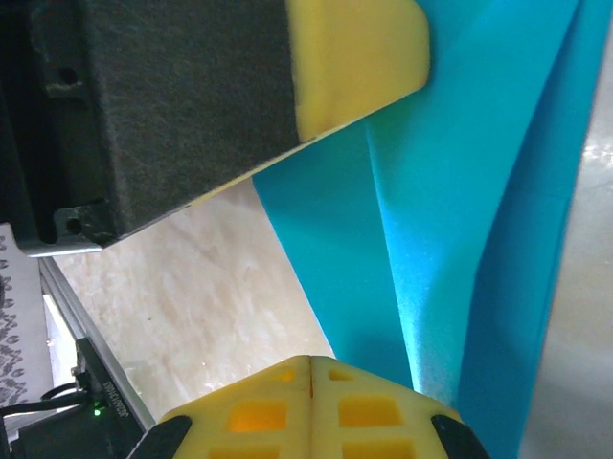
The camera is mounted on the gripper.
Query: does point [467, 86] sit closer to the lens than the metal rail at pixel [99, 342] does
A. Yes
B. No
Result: A
